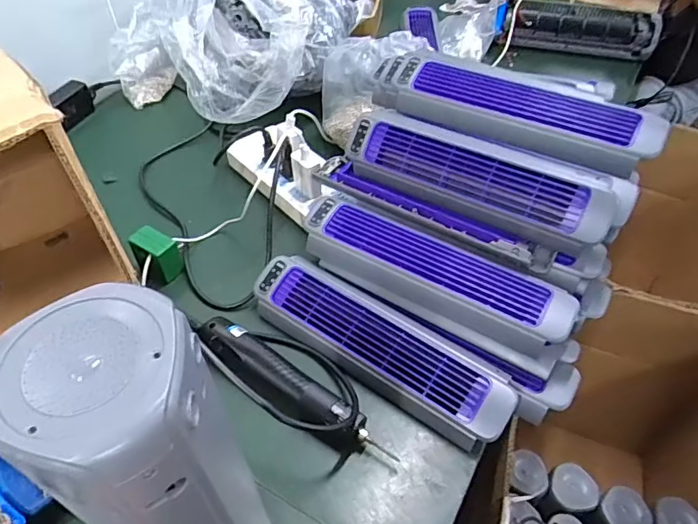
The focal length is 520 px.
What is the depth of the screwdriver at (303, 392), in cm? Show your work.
Edge pixels: (207, 320), (398, 462)
Actual size across the line of sight: about 24.0 cm
Apparent size = sqrt((398 - 207)^2 + (462 - 320)^2) = 238 px
Depth = focal length * actual size / apparent size = 520 * 24.0 / 238 = 52.4 cm
